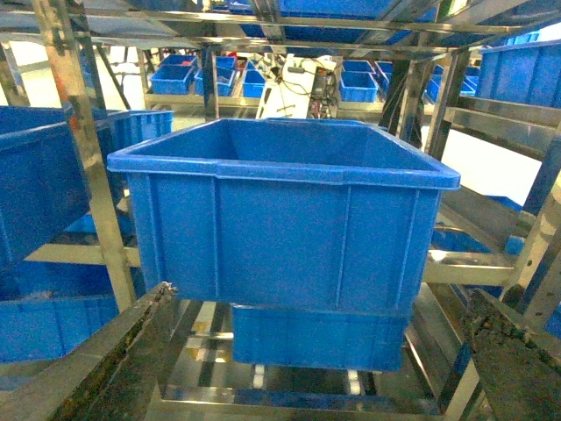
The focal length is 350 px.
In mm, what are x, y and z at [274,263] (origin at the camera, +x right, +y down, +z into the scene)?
(-14, 47, 384)

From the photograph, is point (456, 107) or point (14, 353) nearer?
point (14, 353)

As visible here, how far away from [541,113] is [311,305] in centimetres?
67.5

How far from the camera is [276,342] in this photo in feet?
2.717

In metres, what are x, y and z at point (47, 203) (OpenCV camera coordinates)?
(-0.364, -0.025, 0.536)

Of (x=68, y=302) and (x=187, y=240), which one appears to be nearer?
(x=187, y=240)

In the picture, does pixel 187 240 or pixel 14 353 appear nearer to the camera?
pixel 187 240

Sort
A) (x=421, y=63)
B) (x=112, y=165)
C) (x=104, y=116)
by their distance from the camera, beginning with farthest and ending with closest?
(x=421, y=63), (x=104, y=116), (x=112, y=165)

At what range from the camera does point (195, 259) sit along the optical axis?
38.5 cm

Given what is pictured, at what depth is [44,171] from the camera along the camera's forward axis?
1.708 feet

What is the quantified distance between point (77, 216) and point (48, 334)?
0.376 meters

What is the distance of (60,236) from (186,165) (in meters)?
0.366

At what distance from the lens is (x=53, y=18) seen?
0.398 m

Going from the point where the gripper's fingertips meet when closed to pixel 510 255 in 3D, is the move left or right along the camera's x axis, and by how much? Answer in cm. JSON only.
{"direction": "right", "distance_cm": 35.8}

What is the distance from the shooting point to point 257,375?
82.6 centimetres

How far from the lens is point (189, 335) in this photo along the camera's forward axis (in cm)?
101.2

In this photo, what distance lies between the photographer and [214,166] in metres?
0.334

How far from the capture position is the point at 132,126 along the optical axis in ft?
2.862

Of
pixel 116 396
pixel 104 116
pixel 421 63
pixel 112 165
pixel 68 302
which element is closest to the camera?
pixel 116 396

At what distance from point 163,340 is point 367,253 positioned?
0.305 metres

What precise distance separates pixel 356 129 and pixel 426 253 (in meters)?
0.471

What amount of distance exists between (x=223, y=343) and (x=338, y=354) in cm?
51.3

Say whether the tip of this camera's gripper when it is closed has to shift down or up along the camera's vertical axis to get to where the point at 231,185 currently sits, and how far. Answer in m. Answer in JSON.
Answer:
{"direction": "up", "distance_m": 0.057}

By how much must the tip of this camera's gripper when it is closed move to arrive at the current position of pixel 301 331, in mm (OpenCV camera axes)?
(24, 232, 712)

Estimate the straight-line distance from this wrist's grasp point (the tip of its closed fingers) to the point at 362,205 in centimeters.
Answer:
26.0

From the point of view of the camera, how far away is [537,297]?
2.107 ft

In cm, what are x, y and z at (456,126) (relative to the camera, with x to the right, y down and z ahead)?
(49.3, -27.3, 103.0)
